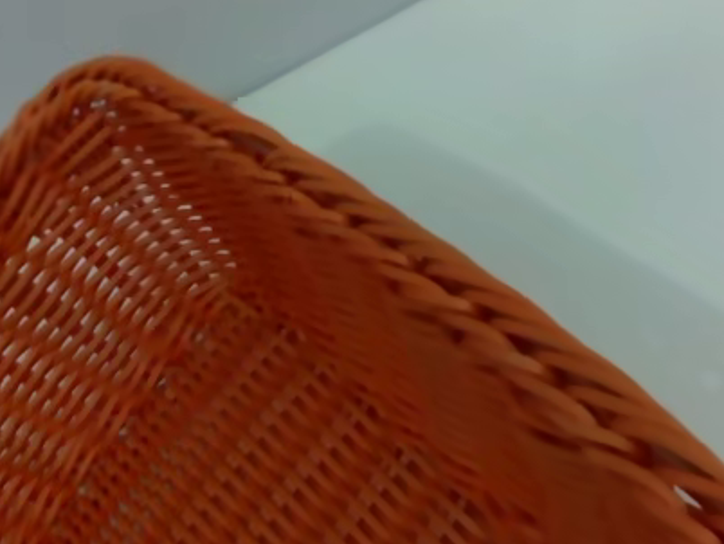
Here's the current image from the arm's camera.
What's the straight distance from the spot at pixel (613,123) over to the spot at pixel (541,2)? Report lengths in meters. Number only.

0.070

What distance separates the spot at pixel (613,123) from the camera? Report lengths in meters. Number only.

0.349

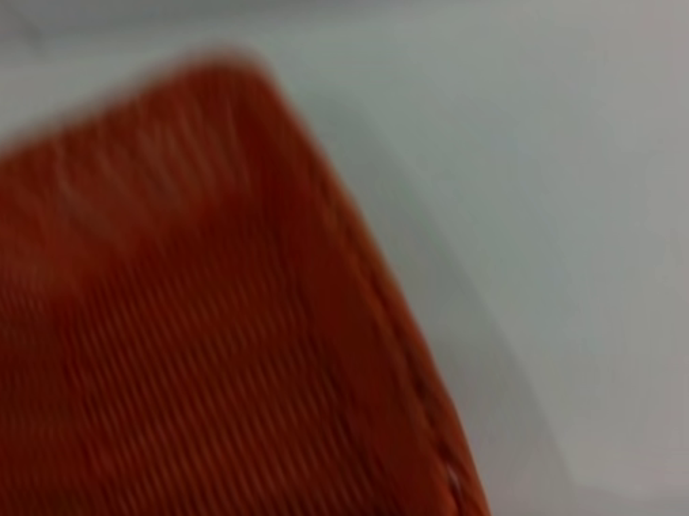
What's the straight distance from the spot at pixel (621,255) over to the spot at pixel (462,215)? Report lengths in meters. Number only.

0.076

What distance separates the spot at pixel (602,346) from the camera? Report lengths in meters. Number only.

0.357

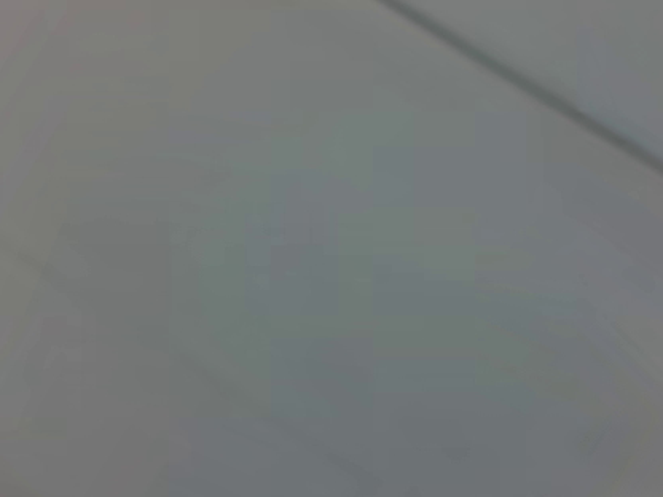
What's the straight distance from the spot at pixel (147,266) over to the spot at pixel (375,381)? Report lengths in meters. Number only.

0.151

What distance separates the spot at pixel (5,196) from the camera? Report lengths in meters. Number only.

0.594

